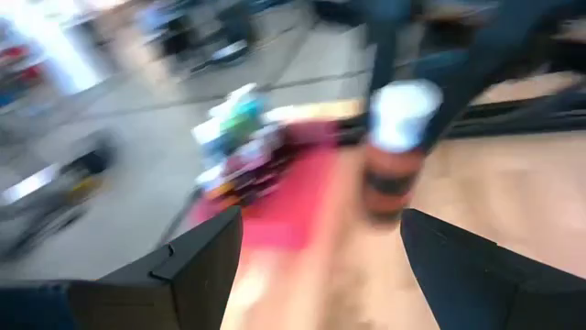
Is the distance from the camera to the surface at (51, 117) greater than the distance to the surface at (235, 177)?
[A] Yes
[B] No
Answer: A
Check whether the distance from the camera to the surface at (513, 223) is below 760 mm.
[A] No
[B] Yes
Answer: B
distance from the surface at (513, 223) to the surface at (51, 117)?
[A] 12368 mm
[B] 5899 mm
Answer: B
